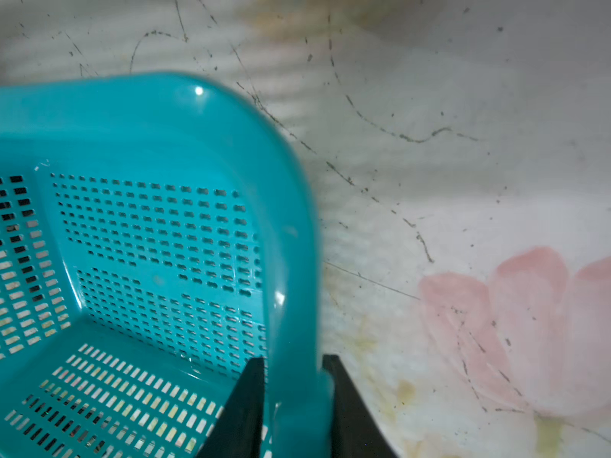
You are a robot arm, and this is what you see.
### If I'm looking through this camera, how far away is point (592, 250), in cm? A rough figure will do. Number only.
13

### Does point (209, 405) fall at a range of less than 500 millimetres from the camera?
yes

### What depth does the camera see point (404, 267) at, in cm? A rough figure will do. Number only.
16

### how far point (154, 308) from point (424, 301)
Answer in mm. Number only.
219

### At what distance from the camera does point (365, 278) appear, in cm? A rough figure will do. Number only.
17

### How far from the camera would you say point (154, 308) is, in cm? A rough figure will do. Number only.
22

